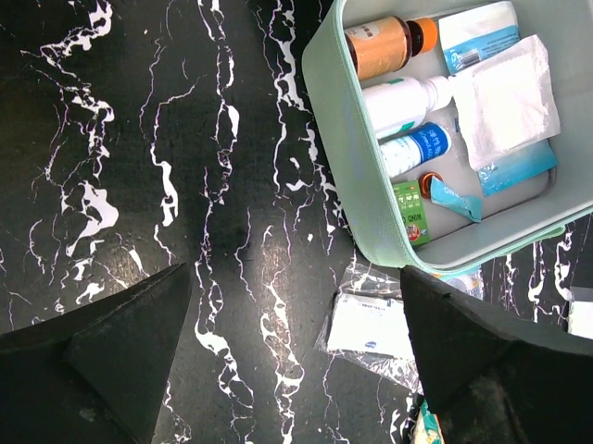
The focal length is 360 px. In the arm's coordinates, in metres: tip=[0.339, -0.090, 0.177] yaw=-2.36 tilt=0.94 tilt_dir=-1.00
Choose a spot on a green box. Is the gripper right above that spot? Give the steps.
Green box: at (409, 198)
Going straight down, the gripper lands at: (242, 255)
Gap right in the image ≈ 0.144 m
Gap up in the image ≈ 0.053 m
Image right, in the arm's axes = (cos(yaw), sin(yaw)) = (cos(-2.36), sin(-2.36)) = (-0.710, -0.704)
Image up, in the arm's axes = (-sin(yaw), cos(yaw)) = (0.704, -0.710)
Move = gap right × image right + gap up × image up = 0.144 × (-0.710, -0.704) + 0.053 × (0.704, -0.710) = (-0.065, -0.139) m
New position = tip + move = (0.339, -0.090) + (-0.065, -0.139) = (0.274, -0.229) m
Length of the move = √((-0.065)² + (-0.139)²) = 0.153 m
Lined up (within 0.02 m)? 0.153 ≥ 0.02, so no
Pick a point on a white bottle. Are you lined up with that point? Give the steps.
White bottle: at (398, 104)
Going straight down, the gripper lands at: (242, 255)
Gap right in the image ≈ 0.118 m
Gap up in the image ≈ 0.126 m
Image right, in the arm's axes = (cos(yaw), sin(yaw)) = (cos(-2.36), sin(-2.36)) = (-0.710, -0.704)
Image up, in the arm's axes = (-sin(yaw), cos(yaw)) = (0.704, -0.710)
Move = gap right × image right + gap up × image up = 0.118 × (-0.710, -0.704) + 0.126 × (0.704, -0.710) = (0.005, -0.173) m
New position = tip + move = (0.339, -0.090) + (0.005, -0.173) = (0.344, -0.263) m
Length of the move = √(0.005² + (-0.173)²) = 0.173 m
Lined up (within 0.02 m)? 0.173 ≥ 0.02, so no
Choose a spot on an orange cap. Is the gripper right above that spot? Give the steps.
Orange cap: at (427, 23)
Going straight down, the gripper lands at: (242, 255)
Gap right in the image ≈ 0.149 m
Gap up in the image ≈ 0.203 m
Image right, in the arm's axes = (cos(yaw), sin(yaw)) = (cos(-2.36), sin(-2.36)) = (-0.710, -0.704)
Image up, in the arm's axes = (-sin(yaw), cos(yaw)) = (0.704, -0.710)
Move = gap right × image right + gap up × image up = 0.149 × (-0.710, -0.704) + 0.203 × (0.704, -0.710) = (0.037, -0.249) m
New position = tip + move = (0.339, -0.090) + (0.037, -0.249) = (0.376, -0.339) m
Length of the move = √(0.037² + (-0.249)²) = 0.252 m
Lined up (within 0.02 m)? 0.252 ≥ 0.02, so no
